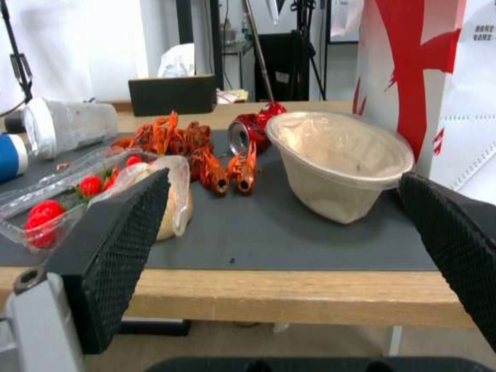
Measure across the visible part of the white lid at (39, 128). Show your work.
True size ≈ 4.8 cm
Opposite edges: (26, 132), (53, 125)
Size in the image = √((53 - 26)² + (132 - 125)²) = 28 px
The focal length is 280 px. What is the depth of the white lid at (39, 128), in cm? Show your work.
Distance from the camera = focal length × true size / size in the image = 280 × 4.8 / 28 = 48.0 cm
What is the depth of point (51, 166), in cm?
50.6
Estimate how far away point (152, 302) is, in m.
0.26
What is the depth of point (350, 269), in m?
0.28
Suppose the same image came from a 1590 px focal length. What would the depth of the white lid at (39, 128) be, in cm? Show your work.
Distance from the camera = focal length × true size / size in the image = 1590 × 4.8 / 28 = 272.6 cm
